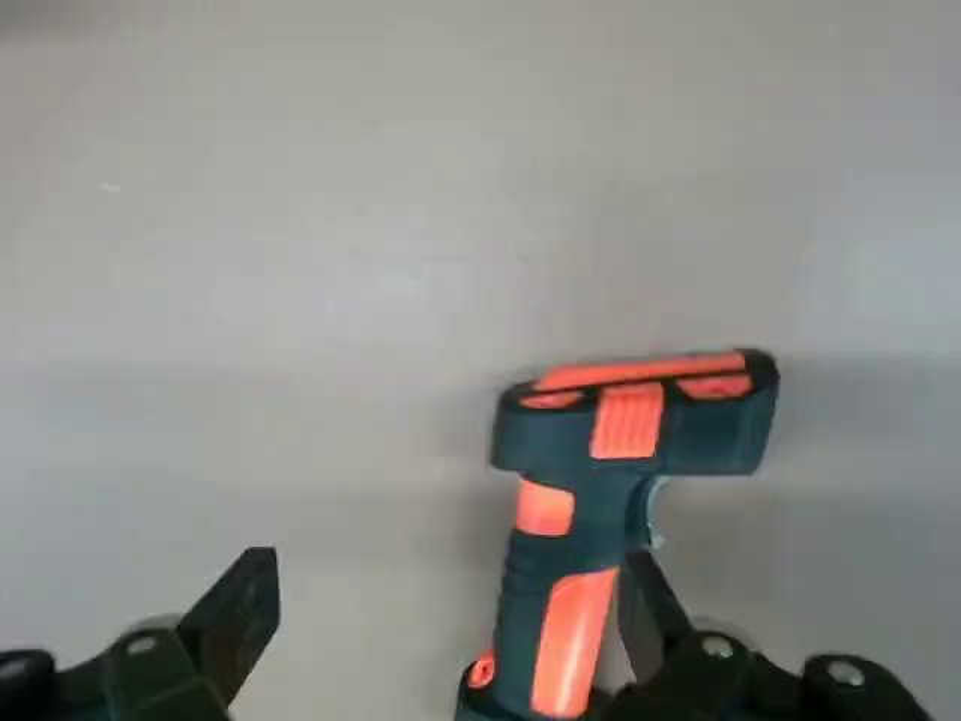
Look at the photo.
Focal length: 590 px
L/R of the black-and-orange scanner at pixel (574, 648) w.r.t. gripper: right
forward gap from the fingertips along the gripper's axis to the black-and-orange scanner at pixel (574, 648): 7 cm
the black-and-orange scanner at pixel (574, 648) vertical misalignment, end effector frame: down 7 cm
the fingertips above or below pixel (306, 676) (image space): above
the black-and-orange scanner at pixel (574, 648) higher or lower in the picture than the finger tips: lower
